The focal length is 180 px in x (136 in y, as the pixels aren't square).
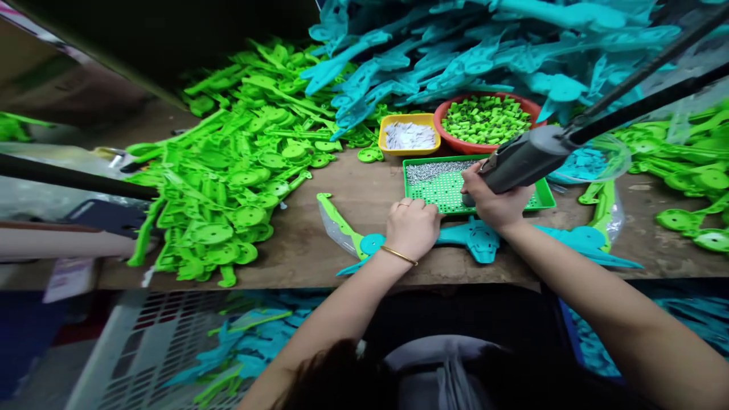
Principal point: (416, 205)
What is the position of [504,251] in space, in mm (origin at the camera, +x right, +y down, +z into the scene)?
(149, 104, 312)

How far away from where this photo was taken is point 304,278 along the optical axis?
1.042 ft

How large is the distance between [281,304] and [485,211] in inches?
36.03

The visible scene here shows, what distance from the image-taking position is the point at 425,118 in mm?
390

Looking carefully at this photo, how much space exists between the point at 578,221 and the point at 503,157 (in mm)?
289

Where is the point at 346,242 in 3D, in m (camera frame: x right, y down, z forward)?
(-0.119, 0.083, 0.308)

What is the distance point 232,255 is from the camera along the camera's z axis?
11.86 inches

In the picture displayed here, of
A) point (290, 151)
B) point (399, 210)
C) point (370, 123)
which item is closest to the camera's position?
point (399, 210)

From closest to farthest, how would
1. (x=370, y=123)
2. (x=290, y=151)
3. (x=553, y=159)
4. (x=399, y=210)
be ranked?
(x=553, y=159), (x=399, y=210), (x=290, y=151), (x=370, y=123)

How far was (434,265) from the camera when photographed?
1.011 feet

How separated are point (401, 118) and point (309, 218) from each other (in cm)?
32.6

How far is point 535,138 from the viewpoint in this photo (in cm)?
12.5

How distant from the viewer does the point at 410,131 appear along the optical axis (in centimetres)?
38.4

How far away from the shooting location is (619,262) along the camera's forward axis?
268mm

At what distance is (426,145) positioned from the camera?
0.371 metres

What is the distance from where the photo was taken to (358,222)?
1.158 ft

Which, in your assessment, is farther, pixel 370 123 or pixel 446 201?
pixel 370 123

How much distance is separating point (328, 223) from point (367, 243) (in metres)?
0.090

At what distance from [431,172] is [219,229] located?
1.251ft

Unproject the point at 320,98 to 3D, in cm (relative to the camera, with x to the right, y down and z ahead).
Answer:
(-21.3, -30.9, 40.5)

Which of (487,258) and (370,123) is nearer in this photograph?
(487,258)

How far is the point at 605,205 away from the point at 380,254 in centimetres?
38.2

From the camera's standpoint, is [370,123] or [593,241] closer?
[593,241]
